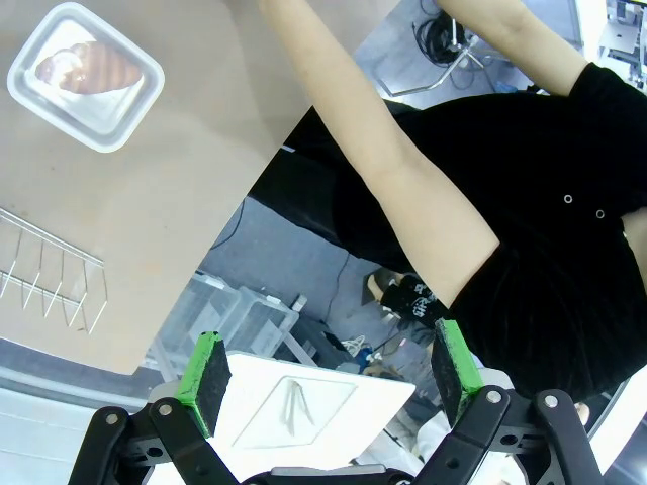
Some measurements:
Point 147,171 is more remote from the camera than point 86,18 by 19.3 cm.
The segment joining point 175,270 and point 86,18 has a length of 42.6 cm.
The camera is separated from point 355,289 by 249.7 cm.
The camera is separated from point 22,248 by 40.9 cm.
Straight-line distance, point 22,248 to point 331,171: 55.0 cm.
